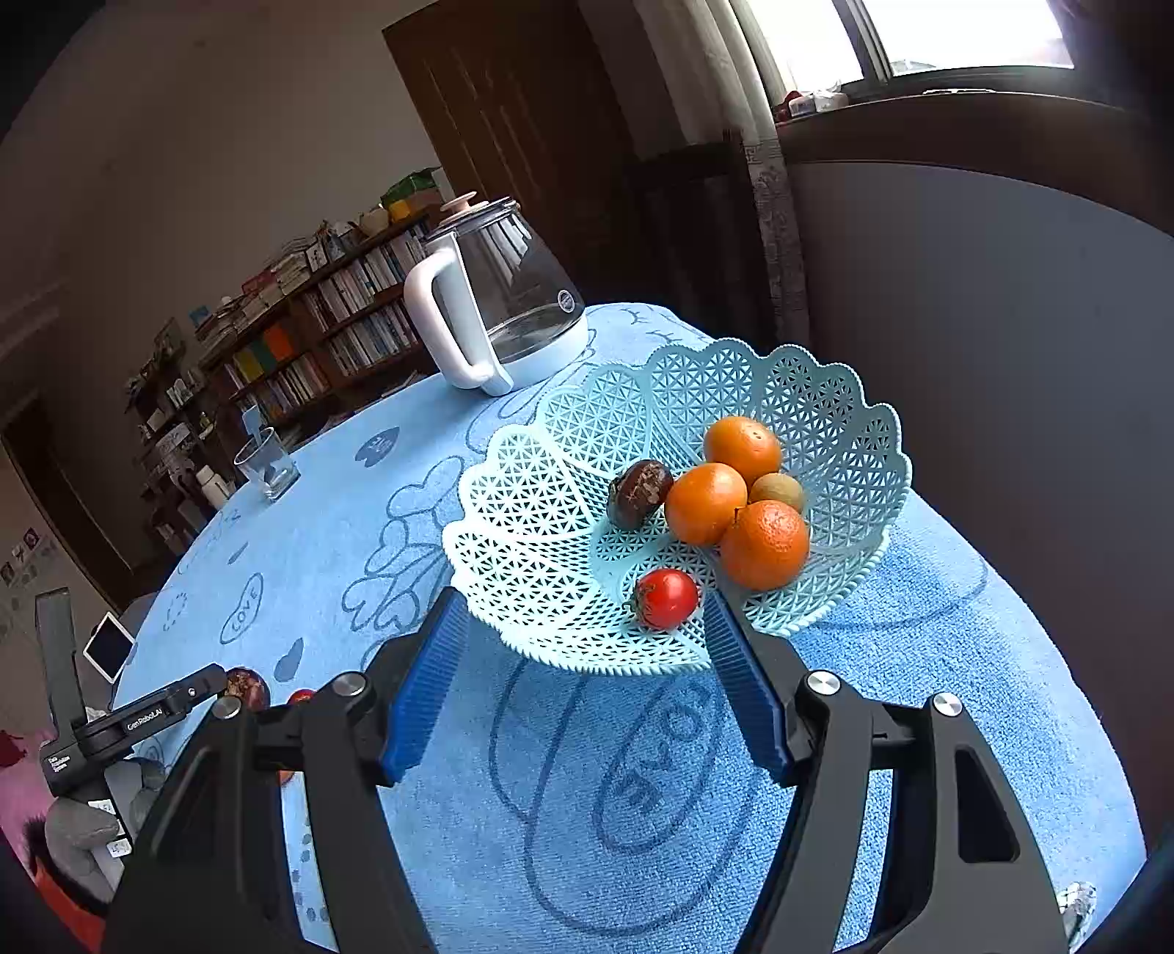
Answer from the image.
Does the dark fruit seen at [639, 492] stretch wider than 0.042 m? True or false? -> False
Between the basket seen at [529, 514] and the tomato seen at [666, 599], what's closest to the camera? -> The tomato
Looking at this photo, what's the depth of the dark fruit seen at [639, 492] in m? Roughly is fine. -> 0.22 m
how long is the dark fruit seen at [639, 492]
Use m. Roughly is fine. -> 0.04 m
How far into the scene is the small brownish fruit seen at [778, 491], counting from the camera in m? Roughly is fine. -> 0.19 m
